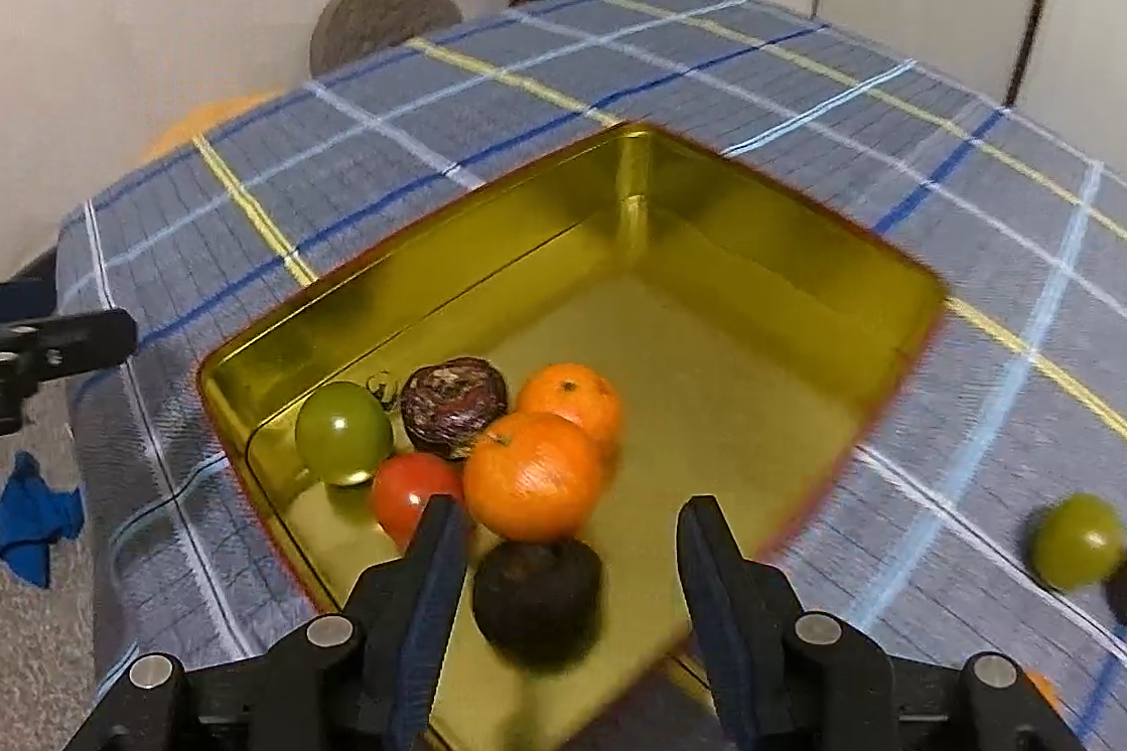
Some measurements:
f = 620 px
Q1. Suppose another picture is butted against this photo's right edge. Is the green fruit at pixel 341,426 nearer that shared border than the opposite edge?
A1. no

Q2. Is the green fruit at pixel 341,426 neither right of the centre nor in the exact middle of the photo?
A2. yes

